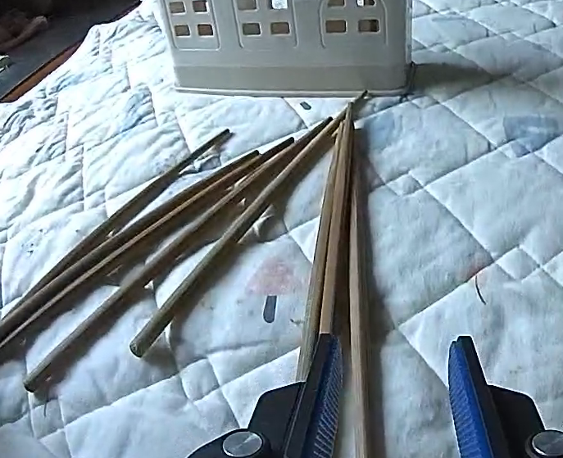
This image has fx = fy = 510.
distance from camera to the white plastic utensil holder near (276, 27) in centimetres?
33.4 cm
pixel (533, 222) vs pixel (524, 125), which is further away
pixel (524, 125)
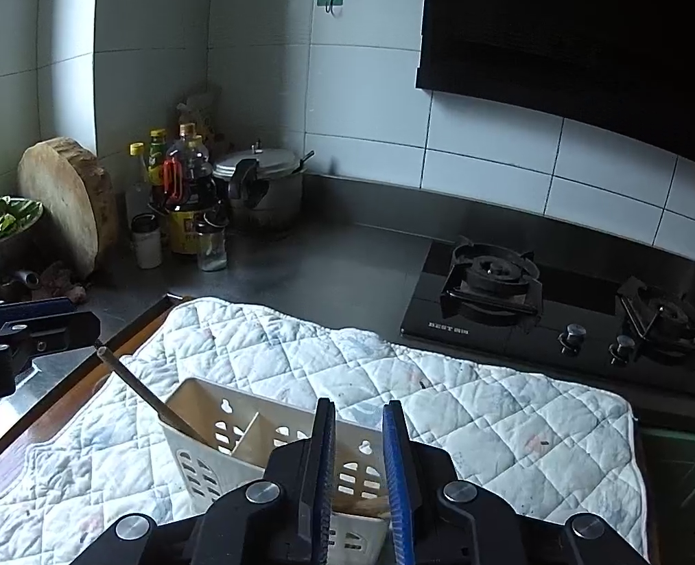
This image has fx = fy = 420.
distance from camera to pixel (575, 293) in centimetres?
89.5 cm
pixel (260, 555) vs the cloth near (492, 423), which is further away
the cloth near (492, 423)
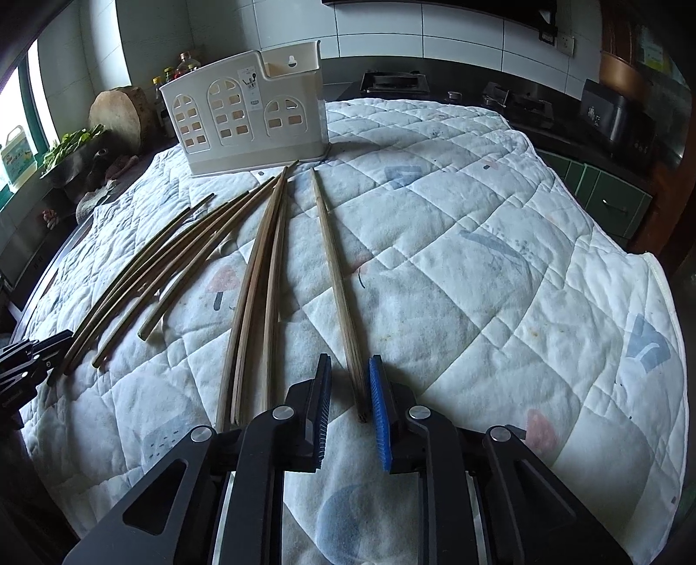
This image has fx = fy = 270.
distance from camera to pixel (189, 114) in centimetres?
21.9 cm
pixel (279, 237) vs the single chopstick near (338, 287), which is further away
pixel (279, 237)
